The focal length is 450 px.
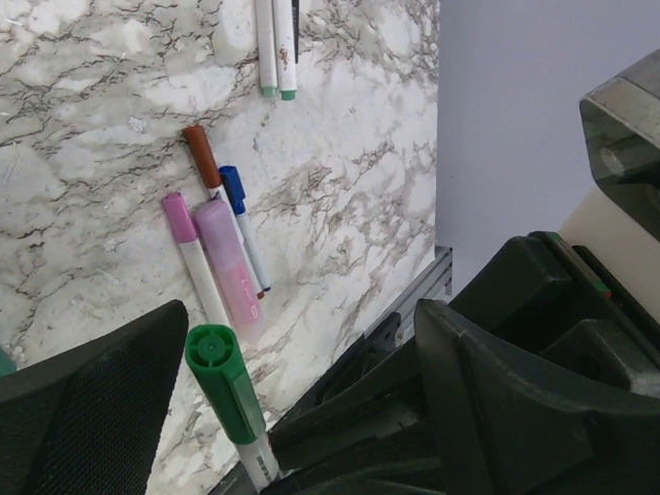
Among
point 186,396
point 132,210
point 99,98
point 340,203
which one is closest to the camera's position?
point 99,98

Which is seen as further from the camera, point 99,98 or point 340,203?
point 340,203

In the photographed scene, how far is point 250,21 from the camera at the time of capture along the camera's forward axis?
1.006ft

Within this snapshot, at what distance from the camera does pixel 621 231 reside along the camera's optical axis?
13.9 centimetres

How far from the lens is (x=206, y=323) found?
0.31 m

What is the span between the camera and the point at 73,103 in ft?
0.70

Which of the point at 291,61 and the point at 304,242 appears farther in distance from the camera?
the point at 304,242

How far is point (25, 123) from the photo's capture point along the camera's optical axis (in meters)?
0.20

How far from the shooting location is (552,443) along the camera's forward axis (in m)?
0.06

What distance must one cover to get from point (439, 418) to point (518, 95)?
606 mm

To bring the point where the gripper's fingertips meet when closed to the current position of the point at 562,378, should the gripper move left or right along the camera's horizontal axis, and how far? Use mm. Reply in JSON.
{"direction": "right", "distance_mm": 52}

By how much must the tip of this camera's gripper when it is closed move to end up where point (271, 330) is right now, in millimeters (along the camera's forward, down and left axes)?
(231, 50, 40)

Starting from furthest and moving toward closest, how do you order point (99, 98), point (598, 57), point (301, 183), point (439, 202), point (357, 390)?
point (439, 202), point (598, 57), point (301, 183), point (99, 98), point (357, 390)

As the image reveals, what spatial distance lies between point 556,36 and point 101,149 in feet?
1.88

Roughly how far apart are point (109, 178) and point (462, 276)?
64.6 centimetres

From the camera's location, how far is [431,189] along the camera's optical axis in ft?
2.19

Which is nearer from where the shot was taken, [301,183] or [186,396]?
[186,396]

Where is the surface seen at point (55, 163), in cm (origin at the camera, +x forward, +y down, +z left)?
(21.1, -4.0, 13.2)

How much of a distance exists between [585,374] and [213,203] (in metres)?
0.23

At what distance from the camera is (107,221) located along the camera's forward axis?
0.24 metres

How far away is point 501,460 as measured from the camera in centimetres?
8.0

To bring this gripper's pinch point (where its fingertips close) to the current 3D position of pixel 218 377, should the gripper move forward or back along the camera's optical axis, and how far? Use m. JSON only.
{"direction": "back", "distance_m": 0.047}

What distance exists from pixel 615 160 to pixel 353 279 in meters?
0.38

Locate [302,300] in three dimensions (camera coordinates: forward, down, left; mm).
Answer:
(413, 49, 26)

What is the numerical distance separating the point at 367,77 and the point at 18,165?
1.128 ft

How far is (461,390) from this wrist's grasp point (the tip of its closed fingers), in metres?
0.06

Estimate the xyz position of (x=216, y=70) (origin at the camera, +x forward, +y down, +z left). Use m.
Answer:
(0.288, -0.114, 0.074)
